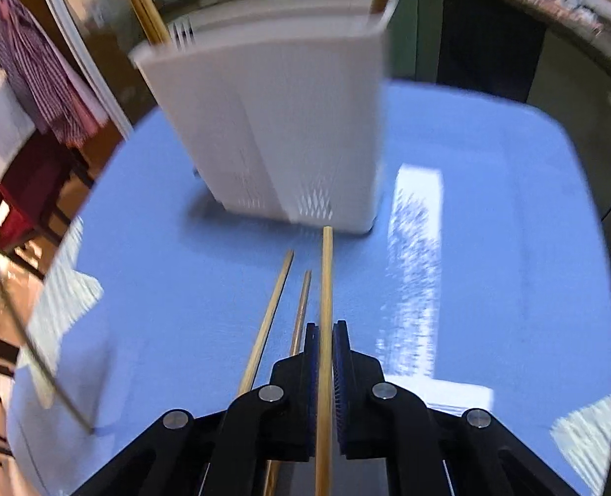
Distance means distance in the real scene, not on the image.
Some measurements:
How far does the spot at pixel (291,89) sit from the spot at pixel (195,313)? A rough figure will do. 171mm
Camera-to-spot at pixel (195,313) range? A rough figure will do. 218mm
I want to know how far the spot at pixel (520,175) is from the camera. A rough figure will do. 233mm
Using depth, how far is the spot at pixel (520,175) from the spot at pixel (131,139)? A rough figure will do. 502mm
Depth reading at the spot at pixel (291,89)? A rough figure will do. 129mm
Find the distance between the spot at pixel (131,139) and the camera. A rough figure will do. 386mm
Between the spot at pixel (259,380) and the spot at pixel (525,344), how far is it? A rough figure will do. 186mm
